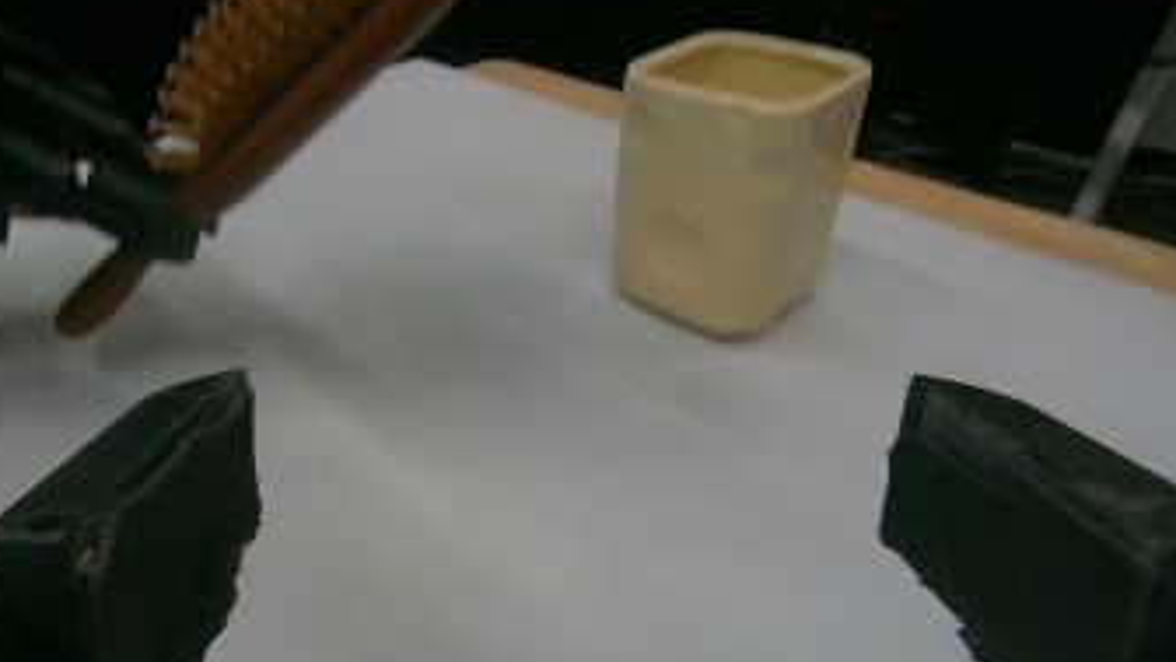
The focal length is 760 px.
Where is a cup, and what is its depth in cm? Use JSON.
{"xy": [733, 246], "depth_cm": 31.2}
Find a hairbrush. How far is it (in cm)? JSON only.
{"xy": [316, 15], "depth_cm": 23.3}
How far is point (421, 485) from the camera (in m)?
0.285
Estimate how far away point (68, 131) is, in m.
0.277
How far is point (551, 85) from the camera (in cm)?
67.2
